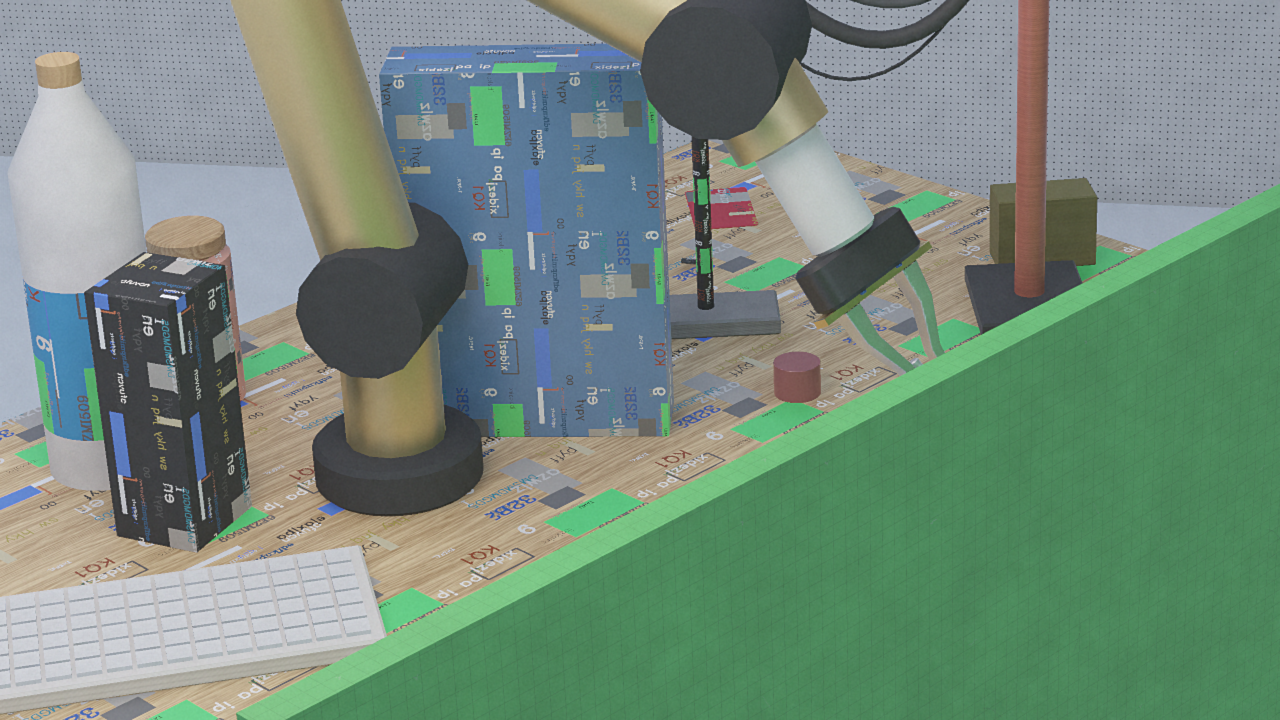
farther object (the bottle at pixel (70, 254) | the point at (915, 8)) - The point at (915, 8)
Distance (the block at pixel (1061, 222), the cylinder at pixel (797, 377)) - 0.32 m
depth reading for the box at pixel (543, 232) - 2.11 m
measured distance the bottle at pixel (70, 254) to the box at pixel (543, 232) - 0.33 m
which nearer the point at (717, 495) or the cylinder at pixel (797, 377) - The point at (717, 495)
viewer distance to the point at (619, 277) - 2.12 m
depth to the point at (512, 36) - 4.93 m
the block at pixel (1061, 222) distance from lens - 2.40 m
